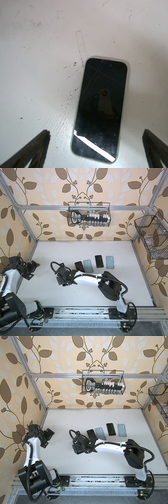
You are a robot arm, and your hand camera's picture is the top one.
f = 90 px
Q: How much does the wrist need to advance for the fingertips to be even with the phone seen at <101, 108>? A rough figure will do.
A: 2in
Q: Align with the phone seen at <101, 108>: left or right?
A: right
